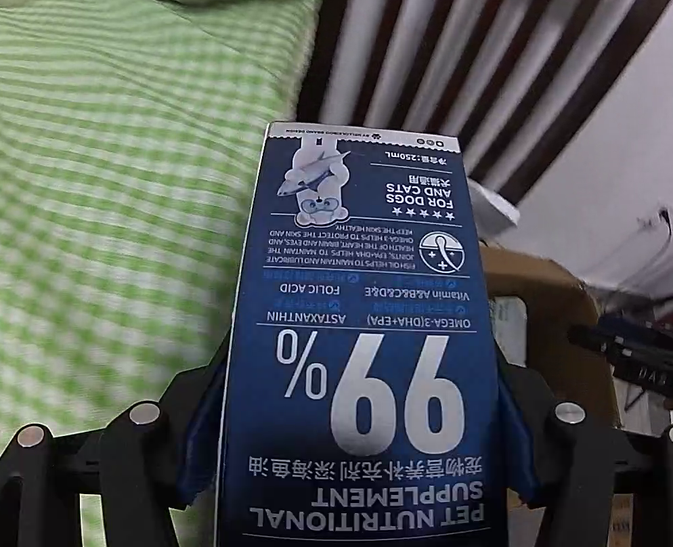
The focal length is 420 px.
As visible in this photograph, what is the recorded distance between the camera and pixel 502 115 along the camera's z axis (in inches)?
19.23

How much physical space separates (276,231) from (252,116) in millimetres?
171

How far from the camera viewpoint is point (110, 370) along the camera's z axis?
0.156 meters

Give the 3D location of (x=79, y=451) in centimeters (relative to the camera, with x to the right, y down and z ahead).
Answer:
(-5.1, 3.7, 6.7)

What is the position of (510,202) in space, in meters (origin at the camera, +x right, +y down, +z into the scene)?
(0.267, -0.105, 0.592)

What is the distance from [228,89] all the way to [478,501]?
0.254 m

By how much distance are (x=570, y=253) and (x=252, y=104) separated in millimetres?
1004

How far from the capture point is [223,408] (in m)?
0.076

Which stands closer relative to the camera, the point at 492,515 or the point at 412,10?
the point at 492,515

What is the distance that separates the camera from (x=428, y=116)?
50.2 cm

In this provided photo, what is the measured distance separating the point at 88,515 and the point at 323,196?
0.155 m

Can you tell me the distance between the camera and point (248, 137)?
0.230 metres

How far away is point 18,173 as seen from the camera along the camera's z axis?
0.591ft

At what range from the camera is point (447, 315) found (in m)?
0.087

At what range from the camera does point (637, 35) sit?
1.095 ft

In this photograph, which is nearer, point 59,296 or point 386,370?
point 386,370

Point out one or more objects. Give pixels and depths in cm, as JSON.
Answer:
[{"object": "tall blue carton", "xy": [360, 348], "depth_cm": 8.3}, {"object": "green checked table", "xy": [21, 177], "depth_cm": 17.9}]

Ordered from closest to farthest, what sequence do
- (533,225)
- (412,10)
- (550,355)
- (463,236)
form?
(463,236) → (412,10) → (550,355) → (533,225)
